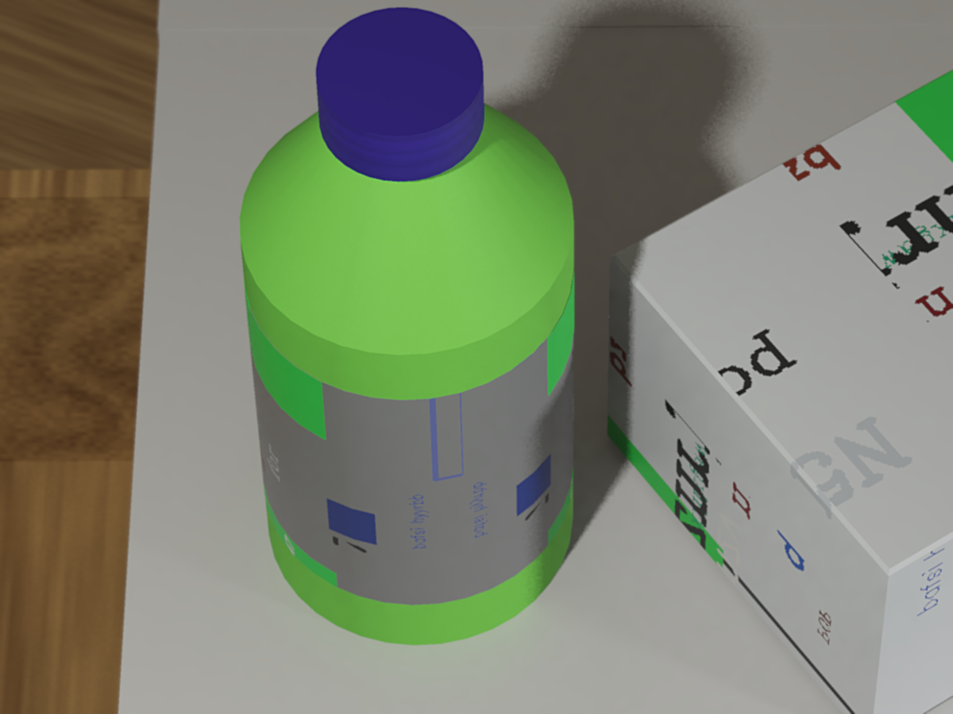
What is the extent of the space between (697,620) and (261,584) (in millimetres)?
89

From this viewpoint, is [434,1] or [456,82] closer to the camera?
[456,82]

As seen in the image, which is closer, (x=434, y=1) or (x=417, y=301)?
(x=417, y=301)

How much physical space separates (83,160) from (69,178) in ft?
1.143

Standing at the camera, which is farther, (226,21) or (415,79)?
(226,21)

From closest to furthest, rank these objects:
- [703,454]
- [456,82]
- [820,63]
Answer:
[456,82] < [703,454] < [820,63]

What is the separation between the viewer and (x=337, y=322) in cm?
79.7

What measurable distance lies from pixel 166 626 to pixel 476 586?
65 mm

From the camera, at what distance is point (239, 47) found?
970mm

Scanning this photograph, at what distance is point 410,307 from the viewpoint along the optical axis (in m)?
0.794

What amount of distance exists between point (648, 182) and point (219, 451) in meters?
0.114

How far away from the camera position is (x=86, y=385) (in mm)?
1055

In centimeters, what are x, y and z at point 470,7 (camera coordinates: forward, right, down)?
(97.5, -0.1, -7.8)

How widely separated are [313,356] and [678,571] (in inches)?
4.55

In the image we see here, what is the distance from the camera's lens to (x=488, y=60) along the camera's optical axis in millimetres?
967

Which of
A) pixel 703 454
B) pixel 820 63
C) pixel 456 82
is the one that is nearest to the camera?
pixel 456 82

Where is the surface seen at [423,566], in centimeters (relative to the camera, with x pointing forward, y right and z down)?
(85.4, -1.0, 4.1)

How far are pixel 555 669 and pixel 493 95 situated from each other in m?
0.149

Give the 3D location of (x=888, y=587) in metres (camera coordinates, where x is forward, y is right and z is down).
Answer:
(0.815, 0.077, 0.043)

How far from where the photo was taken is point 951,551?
2.690 feet

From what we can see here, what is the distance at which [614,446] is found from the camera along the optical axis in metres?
0.905

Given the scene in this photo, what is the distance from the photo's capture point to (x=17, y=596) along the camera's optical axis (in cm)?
105.8

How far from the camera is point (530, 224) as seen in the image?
2.631ft
